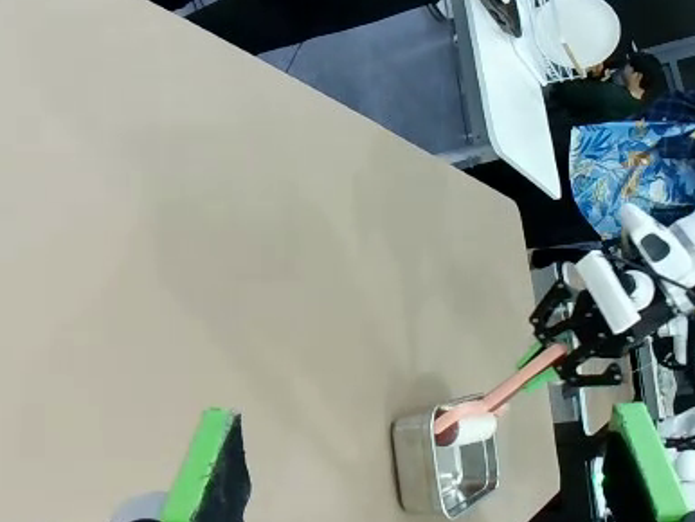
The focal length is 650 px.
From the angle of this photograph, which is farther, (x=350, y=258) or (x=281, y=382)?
(x=350, y=258)

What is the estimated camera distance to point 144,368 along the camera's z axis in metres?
0.427

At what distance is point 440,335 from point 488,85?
69.8 cm

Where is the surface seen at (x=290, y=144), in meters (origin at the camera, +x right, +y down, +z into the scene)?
(-0.056, -0.112, 0.627)

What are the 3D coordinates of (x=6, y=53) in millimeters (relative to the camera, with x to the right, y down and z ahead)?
(-219, -128, 363)

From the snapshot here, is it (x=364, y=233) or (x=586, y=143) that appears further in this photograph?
(x=586, y=143)

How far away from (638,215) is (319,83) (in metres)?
1.851

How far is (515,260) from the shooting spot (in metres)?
1.195

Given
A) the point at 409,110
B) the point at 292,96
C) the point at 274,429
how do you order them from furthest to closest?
1. the point at 409,110
2. the point at 292,96
3. the point at 274,429

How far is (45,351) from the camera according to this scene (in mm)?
363

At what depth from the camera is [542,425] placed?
1150 mm

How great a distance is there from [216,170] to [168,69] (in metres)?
0.092

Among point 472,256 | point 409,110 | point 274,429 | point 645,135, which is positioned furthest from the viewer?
point 409,110

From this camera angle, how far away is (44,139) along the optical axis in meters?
0.385

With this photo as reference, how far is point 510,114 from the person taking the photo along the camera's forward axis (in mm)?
1440

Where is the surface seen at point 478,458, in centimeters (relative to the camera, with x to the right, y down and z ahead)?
(16.1, 25.1, 79.4)

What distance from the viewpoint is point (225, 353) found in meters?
0.498

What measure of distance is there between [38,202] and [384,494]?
0.449m

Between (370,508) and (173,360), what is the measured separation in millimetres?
285

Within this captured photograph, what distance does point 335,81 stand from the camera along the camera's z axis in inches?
94.58

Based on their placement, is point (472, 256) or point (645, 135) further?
point (645, 135)

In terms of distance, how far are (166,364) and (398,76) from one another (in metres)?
2.661

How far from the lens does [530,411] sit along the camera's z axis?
1098mm
